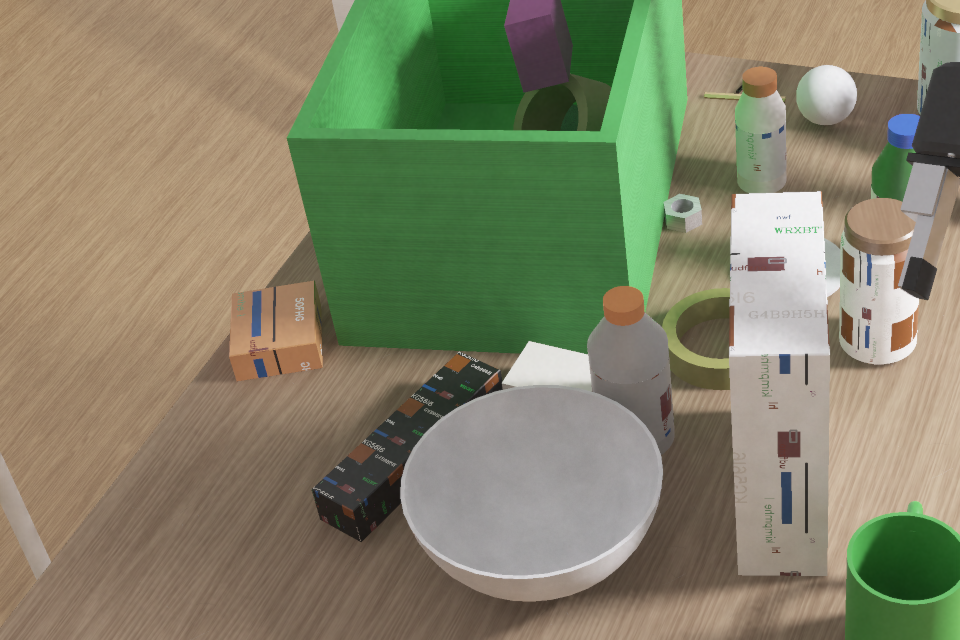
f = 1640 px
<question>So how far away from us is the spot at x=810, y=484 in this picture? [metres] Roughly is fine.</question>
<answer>~1.1 m</answer>
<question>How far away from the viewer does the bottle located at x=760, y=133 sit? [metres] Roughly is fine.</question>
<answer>~1.5 m</answer>
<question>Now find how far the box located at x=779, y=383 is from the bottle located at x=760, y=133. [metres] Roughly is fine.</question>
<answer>~0.5 m</answer>
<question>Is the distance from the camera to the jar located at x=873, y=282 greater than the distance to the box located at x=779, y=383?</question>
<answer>yes</answer>
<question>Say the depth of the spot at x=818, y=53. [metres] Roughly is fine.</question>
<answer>~3.1 m</answer>
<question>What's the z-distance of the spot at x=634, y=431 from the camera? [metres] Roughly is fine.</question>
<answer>~1.2 m</answer>
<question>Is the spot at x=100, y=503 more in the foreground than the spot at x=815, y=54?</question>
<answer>yes</answer>
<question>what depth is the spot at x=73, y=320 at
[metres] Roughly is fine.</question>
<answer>~2.8 m</answer>
